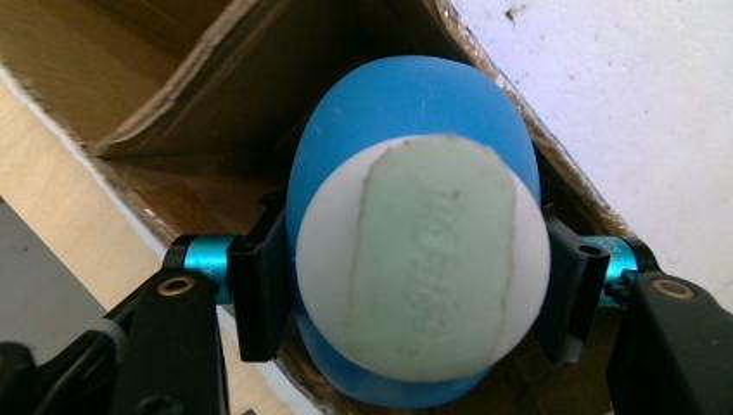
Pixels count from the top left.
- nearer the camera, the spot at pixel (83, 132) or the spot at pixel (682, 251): The spot at pixel (83, 132).
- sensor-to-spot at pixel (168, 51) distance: 22.2 centimetres.
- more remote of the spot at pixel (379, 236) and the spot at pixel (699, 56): The spot at pixel (699, 56).
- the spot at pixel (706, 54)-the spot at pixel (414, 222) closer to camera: The spot at pixel (414, 222).
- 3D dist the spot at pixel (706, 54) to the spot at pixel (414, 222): 28.5 centimetres.
